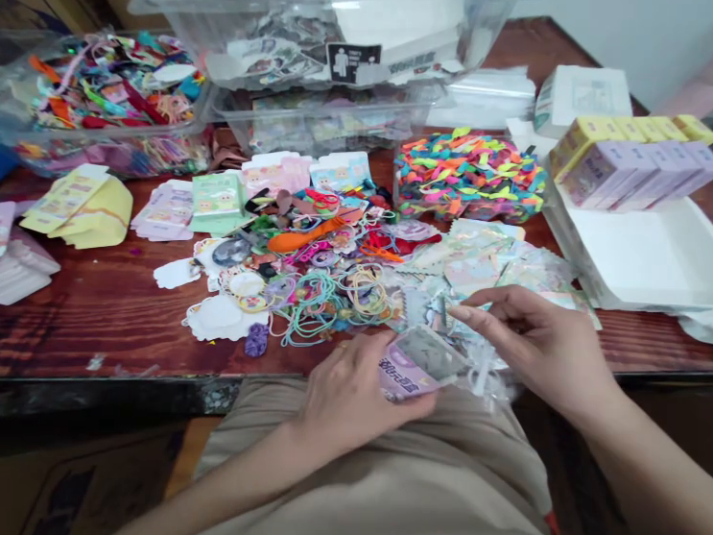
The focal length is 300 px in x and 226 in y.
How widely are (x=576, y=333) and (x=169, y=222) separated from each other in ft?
1.646

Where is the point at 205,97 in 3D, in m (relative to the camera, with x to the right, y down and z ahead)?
(-0.221, -0.329, 0.432)

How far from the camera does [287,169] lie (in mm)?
469

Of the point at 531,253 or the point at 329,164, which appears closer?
the point at 531,253

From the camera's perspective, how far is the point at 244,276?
372 millimetres

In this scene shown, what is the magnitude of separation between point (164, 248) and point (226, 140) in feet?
0.923

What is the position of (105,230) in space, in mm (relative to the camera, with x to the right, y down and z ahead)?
(-341, -67, 392)

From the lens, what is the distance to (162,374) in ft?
1.070

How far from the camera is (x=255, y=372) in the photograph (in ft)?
1.082

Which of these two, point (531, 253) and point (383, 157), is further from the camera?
point (383, 157)

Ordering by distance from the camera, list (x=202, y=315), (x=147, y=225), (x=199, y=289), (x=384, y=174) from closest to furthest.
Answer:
(x=202, y=315) → (x=199, y=289) → (x=147, y=225) → (x=384, y=174)

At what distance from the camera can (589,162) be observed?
0.401 metres

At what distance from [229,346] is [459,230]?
353 mm

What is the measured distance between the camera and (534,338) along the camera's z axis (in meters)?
0.212

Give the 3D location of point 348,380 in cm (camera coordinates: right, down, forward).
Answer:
(-0.7, 11.5, 23.1)

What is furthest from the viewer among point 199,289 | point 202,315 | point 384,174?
point 384,174

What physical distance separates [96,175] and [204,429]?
1.776 ft

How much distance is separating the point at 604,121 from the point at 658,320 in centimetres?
33.3

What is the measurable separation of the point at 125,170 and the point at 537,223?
645 millimetres

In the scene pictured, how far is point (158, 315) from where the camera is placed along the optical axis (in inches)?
14.38

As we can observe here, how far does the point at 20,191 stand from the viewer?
477 millimetres

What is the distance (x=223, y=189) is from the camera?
429 millimetres
